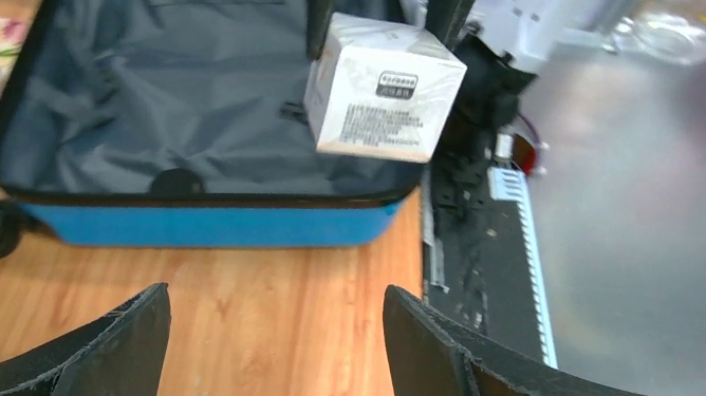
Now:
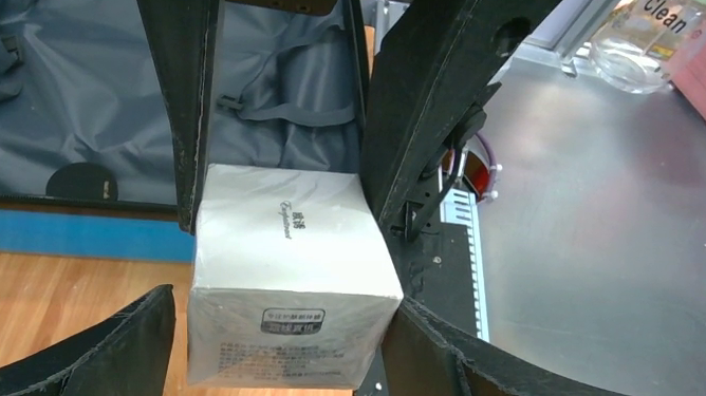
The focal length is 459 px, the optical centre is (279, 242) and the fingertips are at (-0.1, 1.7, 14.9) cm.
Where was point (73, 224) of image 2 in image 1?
[170, 218]
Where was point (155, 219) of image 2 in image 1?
[237, 206]
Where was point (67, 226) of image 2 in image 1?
[165, 220]
